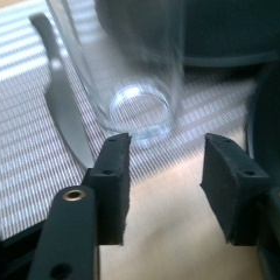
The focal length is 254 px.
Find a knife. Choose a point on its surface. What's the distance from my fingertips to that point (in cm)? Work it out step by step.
Where the fingertips would meet: at (166, 155), depth ~ 11.2 cm
Knife: at (64, 105), depth ~ 19.2 cm
Ahead = object depth - fingertip depth = 19.2 - 11.2 = 8.0 cm
Right of the fingertips ~ -7.0 cm
Down from the fingertips ~ -3.3 cm
Distance = sqrt(ahead**2 + right**2 + down**2) = sqrt(8.0**2 + (-7.0)**2 + (-3.3)**2) = 11.1 cm
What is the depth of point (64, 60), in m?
0.24
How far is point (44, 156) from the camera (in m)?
0.17
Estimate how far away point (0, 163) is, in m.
0.17
